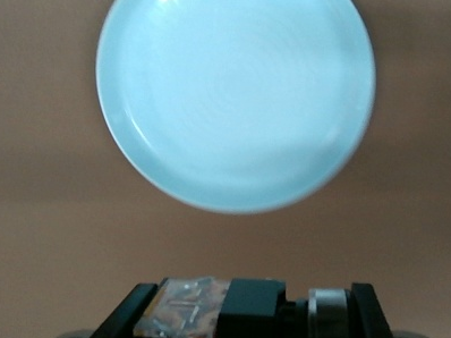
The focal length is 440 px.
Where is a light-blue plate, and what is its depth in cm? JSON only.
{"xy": [237, 62], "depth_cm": 30.5}
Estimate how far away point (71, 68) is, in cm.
30.2
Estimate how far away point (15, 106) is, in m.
0.308
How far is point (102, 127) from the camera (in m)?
0.318
